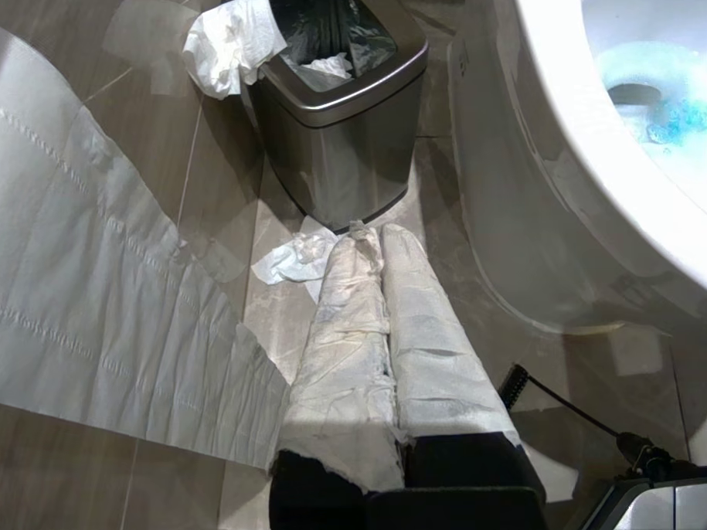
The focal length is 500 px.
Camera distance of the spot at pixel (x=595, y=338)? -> Around 30 inches
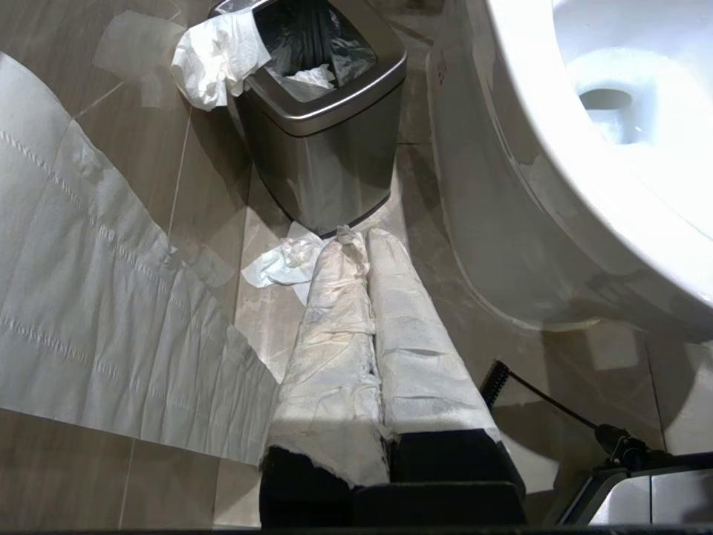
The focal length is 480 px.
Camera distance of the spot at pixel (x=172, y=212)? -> Around 20 inches
